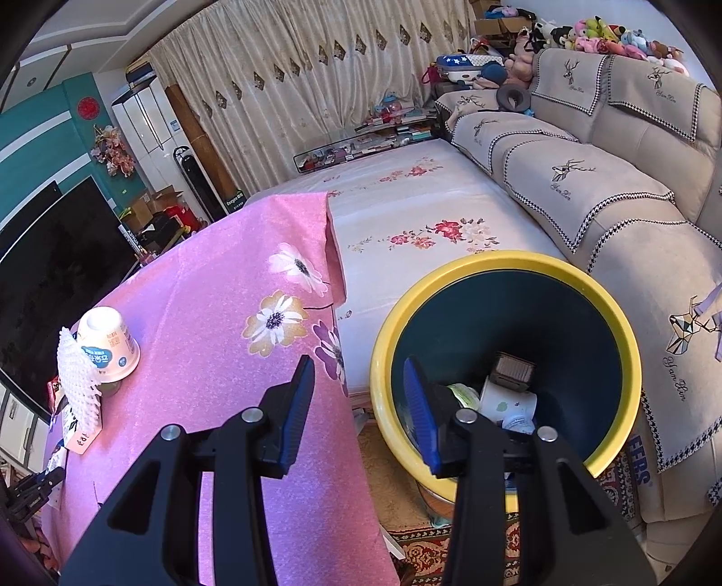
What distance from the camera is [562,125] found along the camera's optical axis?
1.022m

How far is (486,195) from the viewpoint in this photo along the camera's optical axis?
1196 millimetres

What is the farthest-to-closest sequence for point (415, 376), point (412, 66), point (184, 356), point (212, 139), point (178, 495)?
point (212, 139), point (412, 66), point (184, 356), point (415, 376), point (178, 495)

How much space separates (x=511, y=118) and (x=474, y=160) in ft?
1.211

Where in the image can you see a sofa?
(608,180)

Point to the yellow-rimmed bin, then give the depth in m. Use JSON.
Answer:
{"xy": [505, 270], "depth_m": 0.252}

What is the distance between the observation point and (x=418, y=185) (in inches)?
57.33

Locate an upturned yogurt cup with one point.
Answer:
[106,343]

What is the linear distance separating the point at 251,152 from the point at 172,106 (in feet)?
3.333

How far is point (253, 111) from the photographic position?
2.103m

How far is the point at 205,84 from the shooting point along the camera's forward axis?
1791 mm

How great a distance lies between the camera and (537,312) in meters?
0.261

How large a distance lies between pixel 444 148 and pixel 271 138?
165.3 cm

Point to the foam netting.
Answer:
(76,378)

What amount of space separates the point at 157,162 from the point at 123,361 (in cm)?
256.6

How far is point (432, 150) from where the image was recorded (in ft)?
5.867

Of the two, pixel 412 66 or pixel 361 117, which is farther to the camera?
pixel 361 117

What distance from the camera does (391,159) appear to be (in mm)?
1873

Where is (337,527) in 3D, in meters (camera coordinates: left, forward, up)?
(0.011, 0.108, -0.121)

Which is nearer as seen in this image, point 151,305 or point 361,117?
point 151,305

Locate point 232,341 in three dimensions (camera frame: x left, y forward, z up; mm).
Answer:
(110, 223, -40)
